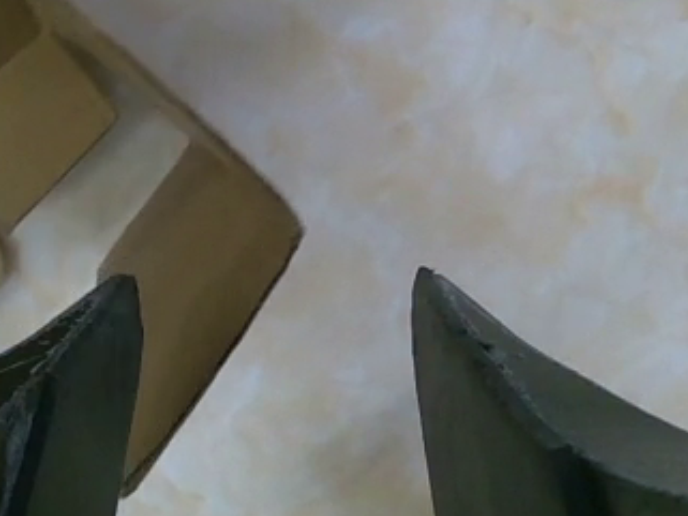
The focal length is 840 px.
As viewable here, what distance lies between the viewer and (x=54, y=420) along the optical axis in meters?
0.092

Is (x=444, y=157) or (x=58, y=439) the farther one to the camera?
(x=444, y=157)

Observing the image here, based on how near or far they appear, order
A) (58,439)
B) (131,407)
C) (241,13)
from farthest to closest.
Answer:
1. (241,13)
2. (131,407)
3. (58,439)

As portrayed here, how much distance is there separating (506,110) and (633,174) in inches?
2.61

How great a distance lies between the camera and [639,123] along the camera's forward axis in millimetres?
359

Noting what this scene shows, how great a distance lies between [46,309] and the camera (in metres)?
0.317

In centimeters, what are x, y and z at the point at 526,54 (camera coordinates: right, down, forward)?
(7.4, -8.3, 33.8)

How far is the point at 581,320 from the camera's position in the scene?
0.377 metres

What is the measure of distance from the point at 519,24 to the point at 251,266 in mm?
219

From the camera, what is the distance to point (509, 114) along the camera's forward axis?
1.126ft

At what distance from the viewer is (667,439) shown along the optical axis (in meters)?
0.085

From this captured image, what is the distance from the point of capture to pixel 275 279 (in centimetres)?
14.9

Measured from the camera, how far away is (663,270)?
38.1 centimetres

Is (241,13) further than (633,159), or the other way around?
(633,159)

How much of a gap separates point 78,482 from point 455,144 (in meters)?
0.261

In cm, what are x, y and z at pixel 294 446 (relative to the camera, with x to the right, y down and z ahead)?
(-2.1, 7.8, 35.8)

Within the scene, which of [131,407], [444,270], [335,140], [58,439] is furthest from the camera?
[444,270]

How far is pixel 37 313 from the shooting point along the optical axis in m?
0.317

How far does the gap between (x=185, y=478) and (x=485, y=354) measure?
0.875 feet

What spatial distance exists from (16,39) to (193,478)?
23.1 centimetres

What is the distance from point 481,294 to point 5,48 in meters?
0.243

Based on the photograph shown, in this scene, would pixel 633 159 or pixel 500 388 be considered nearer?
pixel 500 388

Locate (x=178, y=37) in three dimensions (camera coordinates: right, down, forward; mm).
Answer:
(-61, -82, 302)
